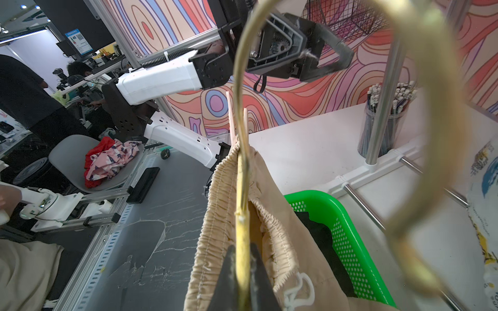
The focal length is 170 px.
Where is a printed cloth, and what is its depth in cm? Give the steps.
Position in the image: (109, 160)
Endpoints: (106, 149), (119, 169)
Apparent span = sqrt((119 - 106)^2 + (169 - 149)^2) = 24 px
Physical span ≈ 13.4 cm
Distance from the camera = focal length * physical span / apparent span = 170 * 13.4 / 24 = 94.9 cm
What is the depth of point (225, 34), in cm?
28.9
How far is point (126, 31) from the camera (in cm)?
58.3
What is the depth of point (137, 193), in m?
0.719
